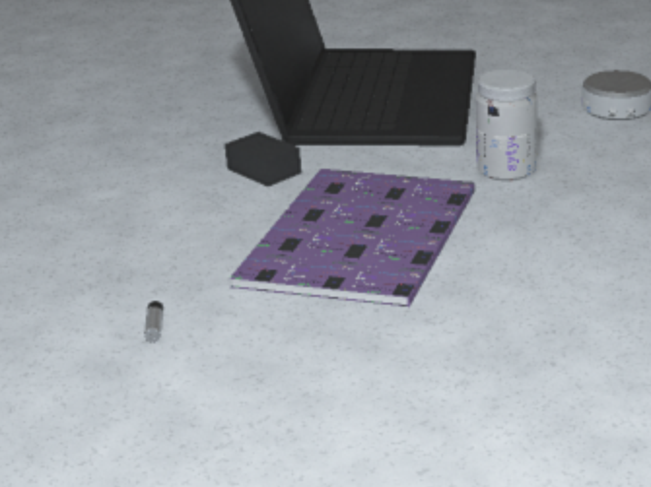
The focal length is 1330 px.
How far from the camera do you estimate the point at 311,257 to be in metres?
1.256

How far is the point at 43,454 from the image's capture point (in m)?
1.023

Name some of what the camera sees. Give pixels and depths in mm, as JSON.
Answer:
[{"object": "can", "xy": [616, 96], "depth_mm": 1520}, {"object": "laptop", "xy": [341, 78], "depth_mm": 1675}, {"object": "block", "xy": [263, 158], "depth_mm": 1421}, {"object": "book", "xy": [356, 237], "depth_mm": 1286}]

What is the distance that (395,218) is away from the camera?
131.8cm

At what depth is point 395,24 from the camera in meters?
1.901

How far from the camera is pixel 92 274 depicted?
50.26 inches

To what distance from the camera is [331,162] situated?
1477 millimetres

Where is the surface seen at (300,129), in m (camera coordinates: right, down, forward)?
(-0.028, -0.131, 1.535)

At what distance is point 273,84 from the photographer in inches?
59.32

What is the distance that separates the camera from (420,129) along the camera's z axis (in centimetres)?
151.6
